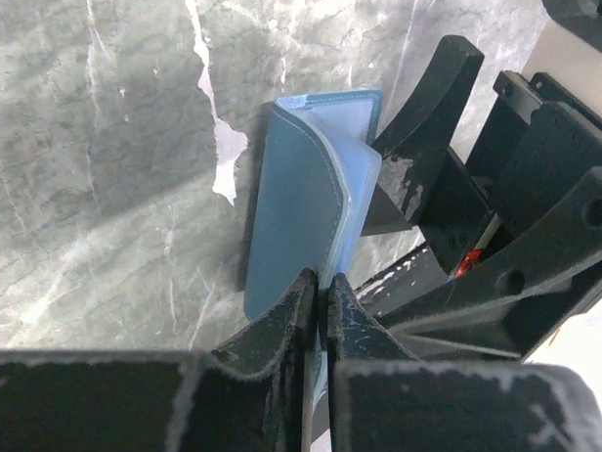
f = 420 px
distance camera pixel x=556, y=384
A: 0.057 metres
B: 0.031 metres

B

I'd like to know how much farther pixel x=298, y=88 is than pixel x=525, y=300 from where the camera is.
A: 0.043 metres
B: 0.023 metres
C: 0.007 metres
D: 0.013 metres

A

Estimate depth: pixel x=73, y=39.
A: 0.135 metres
B: 0.071 metres

A

Pixel x=556, y=384 is how far from pixel x=441, y=65?
A: 0.434 metres
B: 0.694 metres
C: 0.170 metres
D: 0.272 metres

C

What's the range from the camera to pixel x=270, y=114?
A: 0.183 metres
B: 0.086 metres
C: 0.125 metres
D: 0.059 metres

A

i need the depth for pixel x=324, y=23
A: 0.384 metres
B: 0.189 metres
C: 0.780 metres
D: 0.093 metres

B

Distance of pixel x=441, y=65 from the lens?
A: 0.343 metres
B: 0.045 metres
C: 0.089 metres
D: 0.175 metres

D

